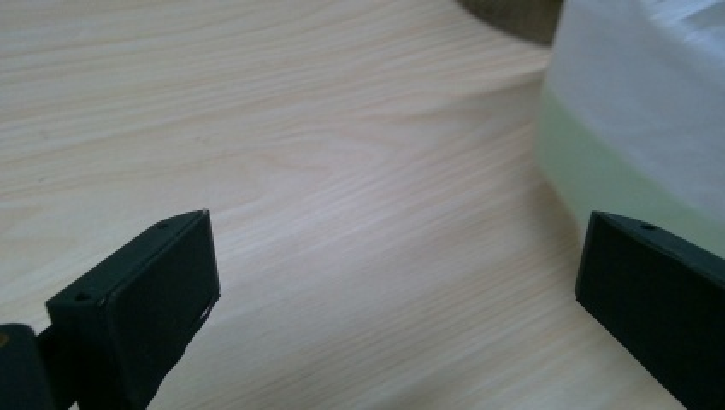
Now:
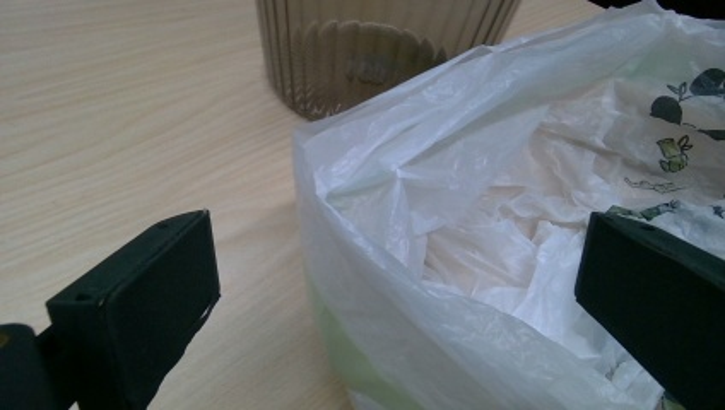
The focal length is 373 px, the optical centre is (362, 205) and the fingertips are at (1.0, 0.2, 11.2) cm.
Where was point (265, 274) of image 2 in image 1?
[455, 152]
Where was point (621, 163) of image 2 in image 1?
out of view
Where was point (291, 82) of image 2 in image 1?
out of view
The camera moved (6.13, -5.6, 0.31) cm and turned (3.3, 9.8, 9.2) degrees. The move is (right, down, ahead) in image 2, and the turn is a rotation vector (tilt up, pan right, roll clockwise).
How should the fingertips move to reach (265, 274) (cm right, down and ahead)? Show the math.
Same point in image 1: (455, 152)
Lens distortion: small
Corrected for the turn = (455, 152) rotated by (-3.3, -9.8, -9.2) degrees = (382, 166)
Parallax in x = 382 - 265 = 117 px
Pixels from centre = 382 - 362 = 20 px
Depth = (focal length · move right - pixels from centre · move ahead) / parallax = (373 · 6.13 - 20 · 0.31) / 117 = (2286.49 - 6.2) / 117 = 2280.29 / 117 = 19.5 cm
Right of the camera = (x - centre x) · depth / focal length = (265 - 362) · 19.5 / 373 = -5.1 cm
Down from the camera = (y - centre y) · depth / focal length = (274 - 205) · 19.5 / 373 = 3.6 cm
Offset = (right, down, depth) - fingertips = (-5.1, 3.6, 19.5) - (1.0, 0.2, 11.2) = (-6.1, 3.4, 8.3) cm
Would closing now pinch that exact spot? no
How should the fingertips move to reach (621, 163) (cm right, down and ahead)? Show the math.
Same point in image 1: out of view, so can't triangulate
Depth by eye ≈ 24.6 cm
Right of the camera ≈ 17.3 cm
Down from the camera ≈ -2.8 cm
Offset = (right, down, depth) - fingertips = (17.3, -2.8, 24.6) - (1.0, 0.2, 11.2) = (16.3, -3.0, 13.4) cm
Would closing now pinch that exact spot? no
